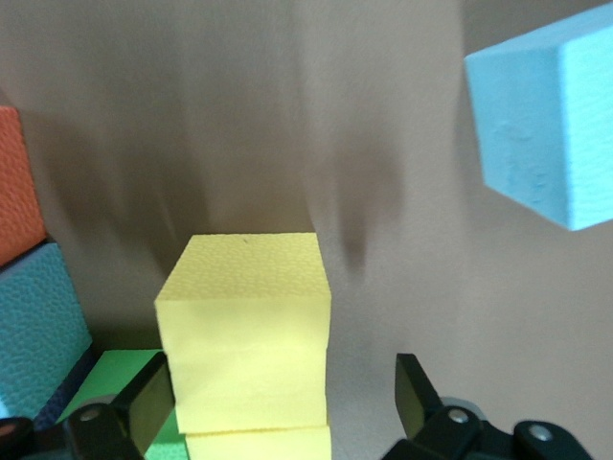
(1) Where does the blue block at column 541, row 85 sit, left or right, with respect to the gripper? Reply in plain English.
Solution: The blue block at column 541, row 85 lies to the gripper's right.
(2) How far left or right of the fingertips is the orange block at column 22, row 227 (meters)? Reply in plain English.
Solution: The lateral offset of the orange block at column 22, row 227 from the gripper fingertips is 0.116 meters to the left.
